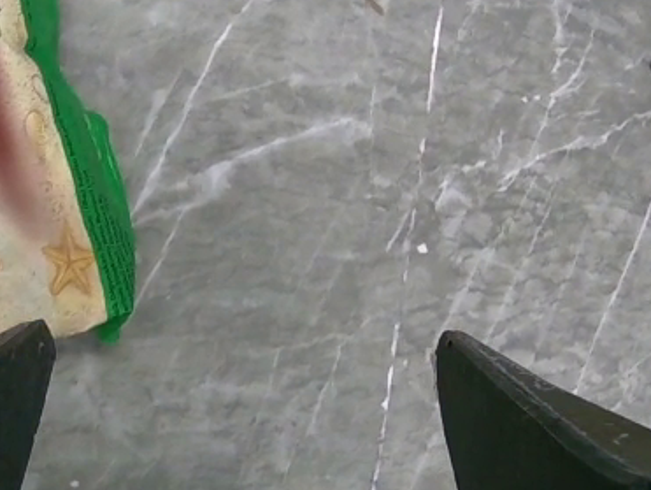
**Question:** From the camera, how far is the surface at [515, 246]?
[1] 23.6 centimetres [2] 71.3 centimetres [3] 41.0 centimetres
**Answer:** 3

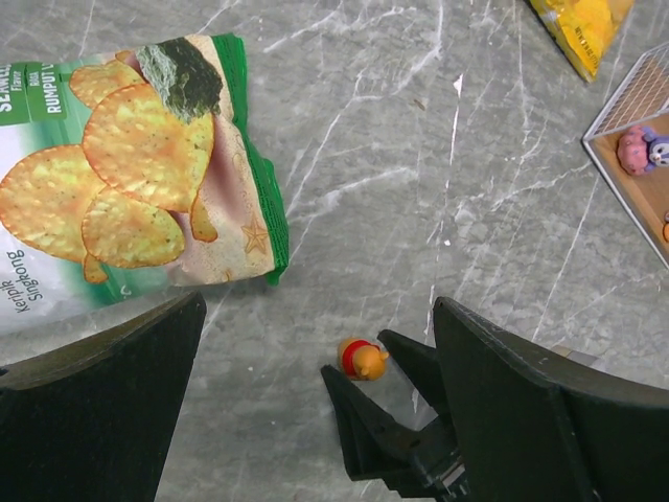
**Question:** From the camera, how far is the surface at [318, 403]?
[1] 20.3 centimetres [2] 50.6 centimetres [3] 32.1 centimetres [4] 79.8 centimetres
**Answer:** 3

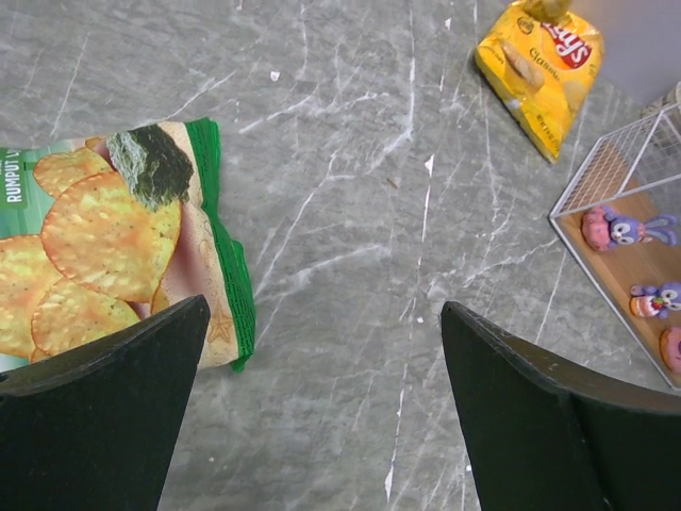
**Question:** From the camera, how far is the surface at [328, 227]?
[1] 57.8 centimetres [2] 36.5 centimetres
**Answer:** 2

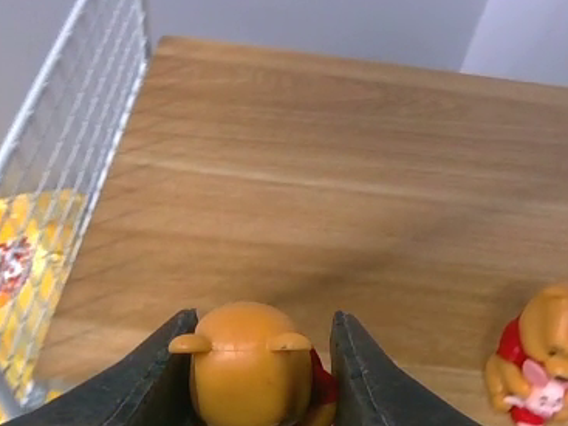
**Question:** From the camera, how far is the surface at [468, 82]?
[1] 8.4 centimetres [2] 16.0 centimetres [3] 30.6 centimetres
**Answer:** 3

